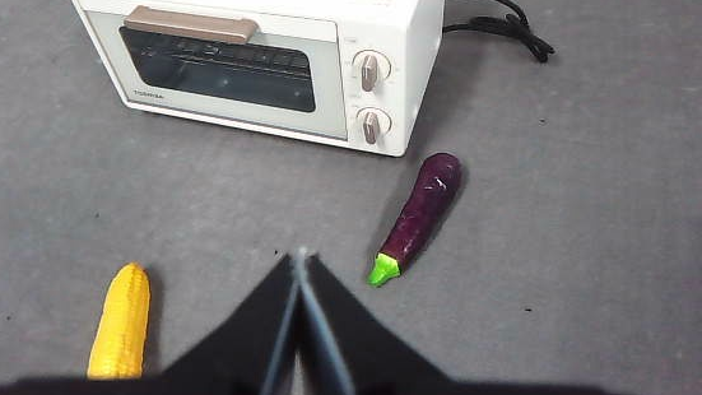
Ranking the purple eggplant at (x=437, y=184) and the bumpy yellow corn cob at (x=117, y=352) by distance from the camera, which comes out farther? The purple eggplant
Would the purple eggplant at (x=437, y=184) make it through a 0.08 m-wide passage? Yes
